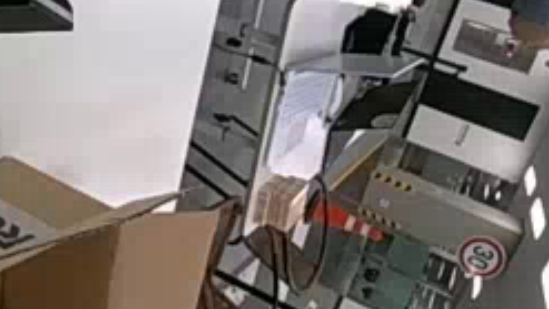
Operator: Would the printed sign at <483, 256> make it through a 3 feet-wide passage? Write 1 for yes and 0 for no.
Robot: 1
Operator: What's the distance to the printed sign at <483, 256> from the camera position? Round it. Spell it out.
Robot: fifteen feet
